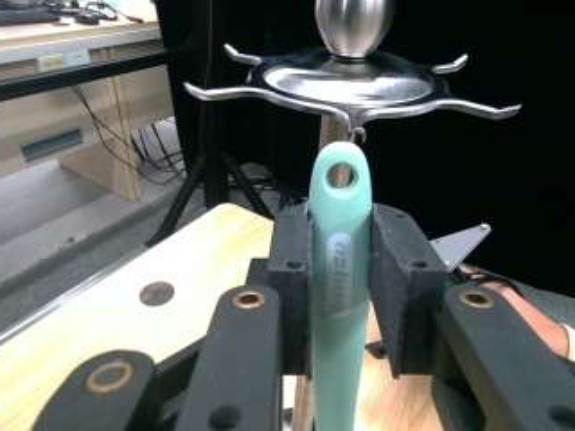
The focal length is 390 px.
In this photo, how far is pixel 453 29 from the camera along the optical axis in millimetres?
1116

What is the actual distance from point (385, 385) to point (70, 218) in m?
1.636

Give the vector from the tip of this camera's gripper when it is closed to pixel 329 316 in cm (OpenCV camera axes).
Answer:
(-0.1, 2.5, 0.9)

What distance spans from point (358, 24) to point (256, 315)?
120 millimetres

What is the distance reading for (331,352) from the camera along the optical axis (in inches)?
5.13

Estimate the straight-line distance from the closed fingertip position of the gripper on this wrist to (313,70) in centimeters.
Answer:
7.5

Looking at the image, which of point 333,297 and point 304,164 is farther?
point 304,164

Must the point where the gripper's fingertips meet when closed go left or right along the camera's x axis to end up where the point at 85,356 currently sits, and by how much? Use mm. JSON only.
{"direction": "left", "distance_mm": 263}

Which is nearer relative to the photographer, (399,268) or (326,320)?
(399,268)

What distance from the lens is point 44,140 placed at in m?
1.417

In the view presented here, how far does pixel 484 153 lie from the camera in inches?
48.86

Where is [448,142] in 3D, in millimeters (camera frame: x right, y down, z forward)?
(538, -243, 1281)

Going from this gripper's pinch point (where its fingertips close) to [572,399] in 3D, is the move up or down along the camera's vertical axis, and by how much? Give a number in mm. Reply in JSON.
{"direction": "down", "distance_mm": 17}

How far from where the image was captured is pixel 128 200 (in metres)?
1.843

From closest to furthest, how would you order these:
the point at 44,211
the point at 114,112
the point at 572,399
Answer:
the point at 572,399, the point at 114,112, the point at 44,211

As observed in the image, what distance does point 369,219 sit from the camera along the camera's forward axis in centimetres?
10.8

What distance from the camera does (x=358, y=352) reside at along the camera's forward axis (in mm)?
133

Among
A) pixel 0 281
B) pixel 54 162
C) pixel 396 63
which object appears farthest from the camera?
pixel 54 162

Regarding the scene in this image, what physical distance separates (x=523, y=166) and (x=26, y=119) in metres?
1.649

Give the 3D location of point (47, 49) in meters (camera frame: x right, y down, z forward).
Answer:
(-0.781, -0.542, 1.280)

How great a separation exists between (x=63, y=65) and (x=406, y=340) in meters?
1.579

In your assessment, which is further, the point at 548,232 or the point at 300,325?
the point at 548,232

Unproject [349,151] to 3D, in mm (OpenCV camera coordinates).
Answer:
(16, -16, 98)

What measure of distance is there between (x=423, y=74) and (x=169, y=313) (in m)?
0.485

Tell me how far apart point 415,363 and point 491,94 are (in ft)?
4.194

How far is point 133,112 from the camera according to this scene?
1678 millimetres

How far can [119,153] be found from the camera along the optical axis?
67.49 inches
